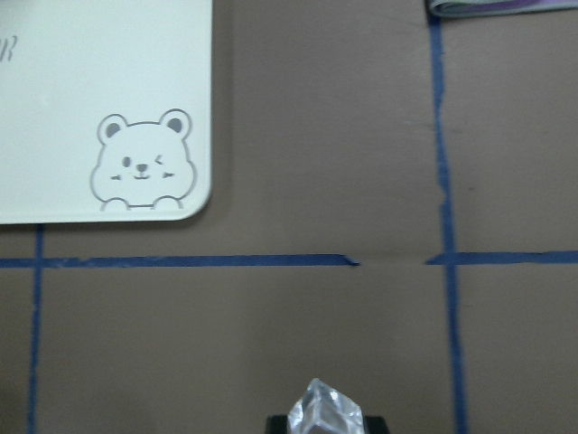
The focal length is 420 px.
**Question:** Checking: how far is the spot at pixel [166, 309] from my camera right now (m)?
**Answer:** 0.390 m

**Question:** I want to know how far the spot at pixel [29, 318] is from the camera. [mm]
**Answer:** 419 mm

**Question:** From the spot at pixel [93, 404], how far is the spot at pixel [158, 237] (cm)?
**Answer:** 16.9 cm

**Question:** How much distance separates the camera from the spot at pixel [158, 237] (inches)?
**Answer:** 15.7 in

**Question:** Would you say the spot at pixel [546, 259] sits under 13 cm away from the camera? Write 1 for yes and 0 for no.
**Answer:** 0

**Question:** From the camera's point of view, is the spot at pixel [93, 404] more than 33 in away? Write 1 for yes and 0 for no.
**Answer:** 0

